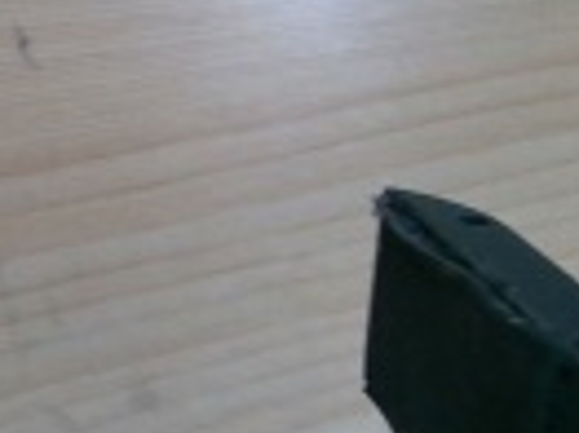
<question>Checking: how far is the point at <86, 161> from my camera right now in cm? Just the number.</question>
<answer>21.2</answer>
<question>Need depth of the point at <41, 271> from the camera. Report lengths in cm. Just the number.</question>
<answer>19.0</answer>
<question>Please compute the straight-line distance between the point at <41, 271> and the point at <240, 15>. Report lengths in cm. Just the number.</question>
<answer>9.9</answer>
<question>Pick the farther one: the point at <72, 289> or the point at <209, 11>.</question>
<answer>point at <209, 11></answer>
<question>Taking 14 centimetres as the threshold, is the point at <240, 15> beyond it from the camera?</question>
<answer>yes</answer>
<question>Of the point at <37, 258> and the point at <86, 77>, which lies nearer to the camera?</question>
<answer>point at <37, 258></answer>
